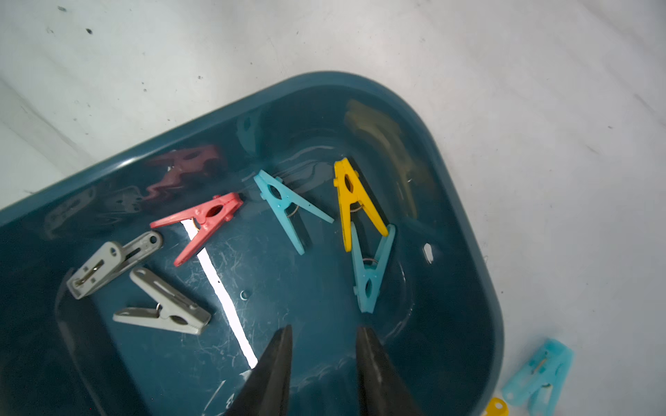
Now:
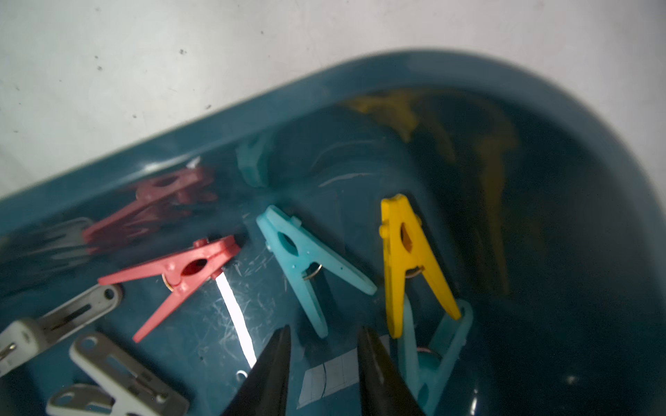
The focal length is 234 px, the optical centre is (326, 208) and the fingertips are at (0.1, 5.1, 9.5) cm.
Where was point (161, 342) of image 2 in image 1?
[190, 272]
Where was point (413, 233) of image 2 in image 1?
[353, 180]
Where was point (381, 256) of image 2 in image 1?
[336, 200]
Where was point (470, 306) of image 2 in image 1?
[394, 226]
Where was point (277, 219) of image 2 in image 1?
[267, 176]
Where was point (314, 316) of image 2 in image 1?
[295, 240]
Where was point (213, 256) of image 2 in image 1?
[226, 203]
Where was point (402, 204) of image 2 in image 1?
[345, 162]
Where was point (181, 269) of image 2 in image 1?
[206, 212]
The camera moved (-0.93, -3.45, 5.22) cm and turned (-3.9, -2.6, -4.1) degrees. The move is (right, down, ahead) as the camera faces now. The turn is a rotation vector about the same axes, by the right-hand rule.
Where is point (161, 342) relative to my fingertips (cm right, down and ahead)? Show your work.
In image 1: (190, 272)
Lens distortion: small
Corrected for the turn = (190, 272) rotated by (3.9, 2.6, 4.1) degrees = (202, 245)
Parallax in y = 245 - 342 = -97 px
Pixels from centre = 245 - 208 = 37 px
Depth = (focal length × move down - pixels from centre × move ahead) / parallax = (234 × (-3.45) - 37 × 5.22) / (-97) = (-807.3 - 193.14) / (-97) = -1000.44 / (-97) = 10.3 cm
Right of the camera ≈ -7.3 cm
Down from the camera ≈ 5.6 cm
From the fingertips = (right, down, depth) - fingertips = (-7.3, 5.6, 10.3) - (0.1, 5.1, 9.5) = (-7.4, 0.5, 0.8) cm
Would the fingertips close on that exact spot? no
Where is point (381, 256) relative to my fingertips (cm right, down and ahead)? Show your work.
In image 1: (336, 200)
Lens distortion: small
Corrected for the turn = (336, 200) rotated by (3.9, 2.6, 4.1) degrees = (348, 185)
Parallax in y = 185 - 256 = -71 px
Pixels from centre = 185 - 208 = -23 px
Depth = (focal length × move down - pixels from centre × move ahead) / parallax = (234 × (-3.45) - (-23) × 5.22) / (-71) = (-807.3 - (-120.06)) / (-71) = -687.24 / (-71) = 9.7 cm
Right of the camera = (x - centre x) × depth / focal length = (381 - 326) × 9.7 / 234 = 2.3 cm
Down from the camera = (y - centre y) × depth / focal length = (256 - 208) × 9.7 / 234 = 2.0 cm
From the fingertips = (right, down, depth) - fingertips = (2.3, 2.0, 9.7) - (0.1, 5.1, 9.5) = (2.2, -3.1, 0.2) cm
Would the fingertips close on that exact spot? no
